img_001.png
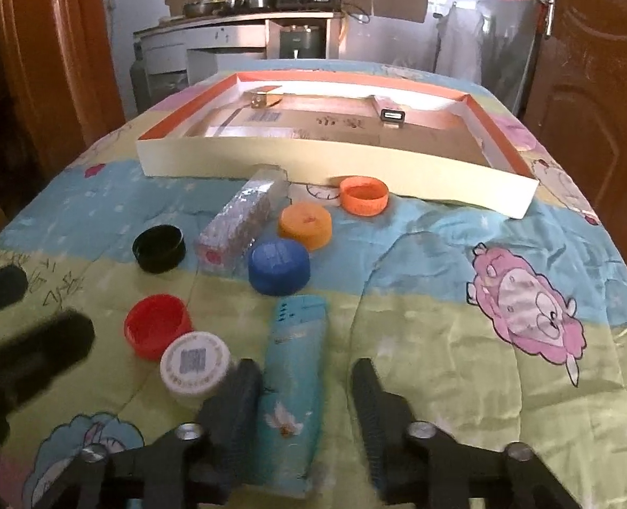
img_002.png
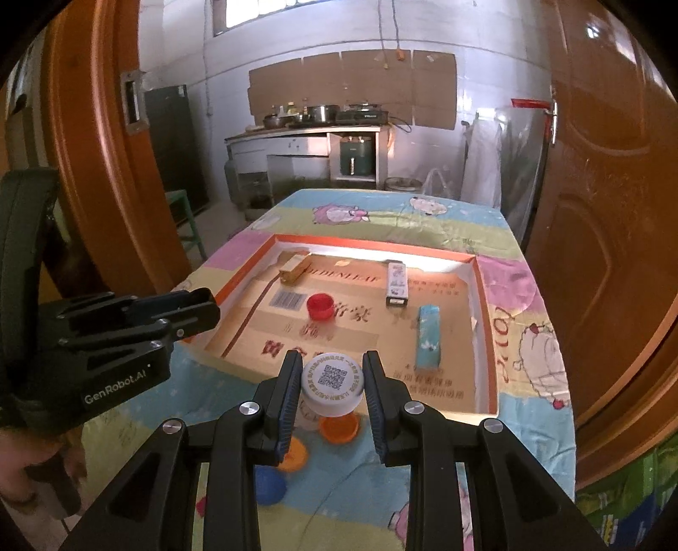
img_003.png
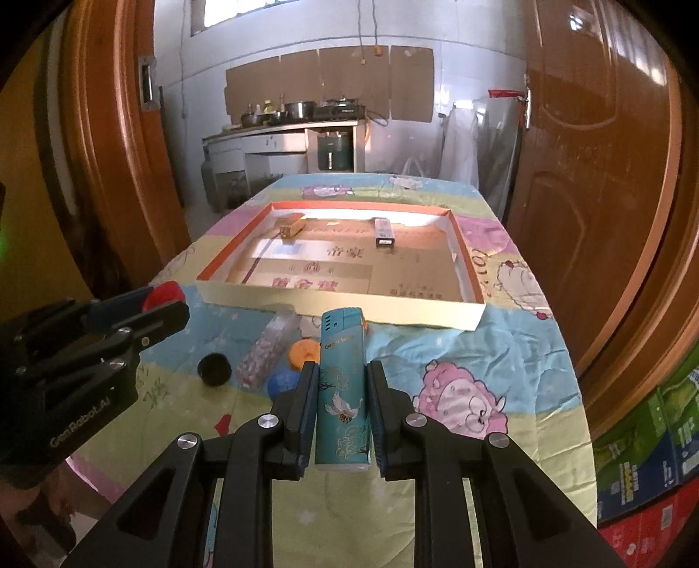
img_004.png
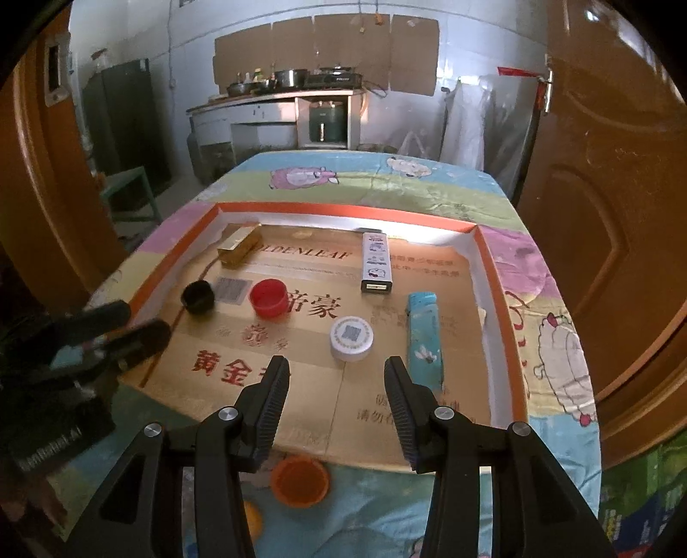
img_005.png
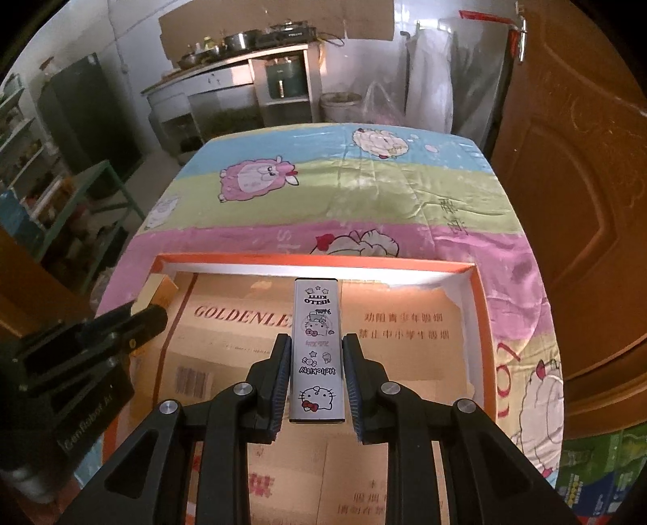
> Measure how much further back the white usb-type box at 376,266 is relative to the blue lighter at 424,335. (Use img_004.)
0.046 meters
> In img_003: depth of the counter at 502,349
0.216 meters
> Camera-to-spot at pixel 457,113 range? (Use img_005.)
1.001 meters
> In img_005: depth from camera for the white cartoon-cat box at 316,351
0.116 meters
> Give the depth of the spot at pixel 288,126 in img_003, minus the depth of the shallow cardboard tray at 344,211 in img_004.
1.213 meters
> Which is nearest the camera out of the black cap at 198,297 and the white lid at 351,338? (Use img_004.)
the white lid
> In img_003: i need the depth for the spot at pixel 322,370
0.120 meters
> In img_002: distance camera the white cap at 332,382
0.109 meters
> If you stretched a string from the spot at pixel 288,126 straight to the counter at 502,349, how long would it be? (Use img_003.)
1.798 meters
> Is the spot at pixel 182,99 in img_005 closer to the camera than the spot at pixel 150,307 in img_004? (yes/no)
no
